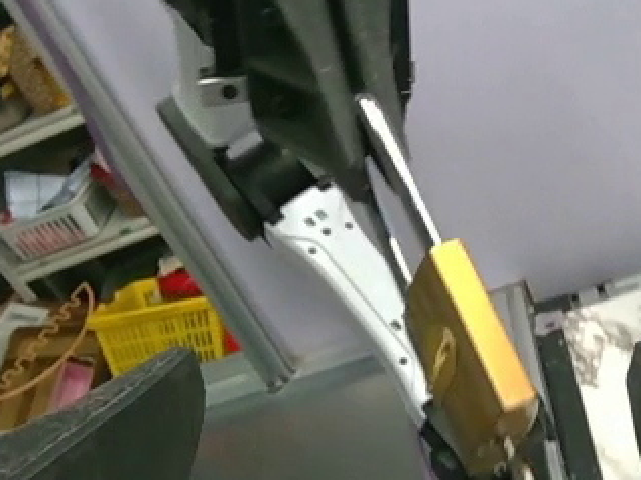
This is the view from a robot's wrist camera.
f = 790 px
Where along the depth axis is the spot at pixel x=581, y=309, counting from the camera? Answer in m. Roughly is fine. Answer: 0.79 metres
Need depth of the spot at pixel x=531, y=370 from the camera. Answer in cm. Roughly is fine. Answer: 76 centimetres
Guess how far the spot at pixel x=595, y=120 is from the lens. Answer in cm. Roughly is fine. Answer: 75 centimetres
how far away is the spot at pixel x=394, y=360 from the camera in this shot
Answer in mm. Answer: 581 millimetres
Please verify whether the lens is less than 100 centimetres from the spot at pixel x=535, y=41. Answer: yes
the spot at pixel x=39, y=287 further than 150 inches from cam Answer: no
